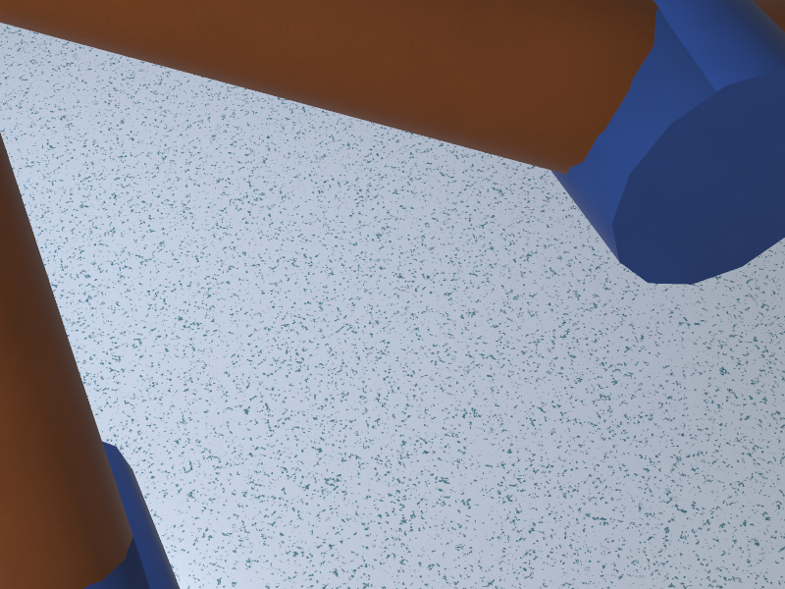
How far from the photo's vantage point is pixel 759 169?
601 millimetres

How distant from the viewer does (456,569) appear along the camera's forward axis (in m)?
0.984

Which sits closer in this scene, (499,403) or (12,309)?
(12,309)

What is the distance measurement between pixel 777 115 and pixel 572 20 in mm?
87

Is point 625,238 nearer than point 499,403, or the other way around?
point 625,238

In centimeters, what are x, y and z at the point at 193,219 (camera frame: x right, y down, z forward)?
(-15.2, -5.7, 120.2)

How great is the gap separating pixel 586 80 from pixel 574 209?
0.638m

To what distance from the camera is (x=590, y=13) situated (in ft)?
1.866

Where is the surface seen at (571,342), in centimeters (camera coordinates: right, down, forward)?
(12.6, 3.4, 111.1)

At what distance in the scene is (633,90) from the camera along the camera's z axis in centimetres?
57.7

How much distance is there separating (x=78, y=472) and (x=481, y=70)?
25.6 cm

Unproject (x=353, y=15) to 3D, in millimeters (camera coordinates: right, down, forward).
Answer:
(-13, -92, 520)

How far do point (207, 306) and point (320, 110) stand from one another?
0.753 feet

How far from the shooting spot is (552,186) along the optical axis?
1.221m

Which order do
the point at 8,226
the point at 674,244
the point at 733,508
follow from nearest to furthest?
the point at 8,226 → the point at 674,244 → the point at 733,508

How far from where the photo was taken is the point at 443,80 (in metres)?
0.547

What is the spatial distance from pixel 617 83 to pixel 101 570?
1.077 ft

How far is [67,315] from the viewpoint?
113.6 cm

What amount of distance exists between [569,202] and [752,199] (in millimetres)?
597

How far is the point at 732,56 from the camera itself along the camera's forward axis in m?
0.570

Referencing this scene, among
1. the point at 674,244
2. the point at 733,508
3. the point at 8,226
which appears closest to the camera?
the point at 8,226

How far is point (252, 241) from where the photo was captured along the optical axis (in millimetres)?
1184
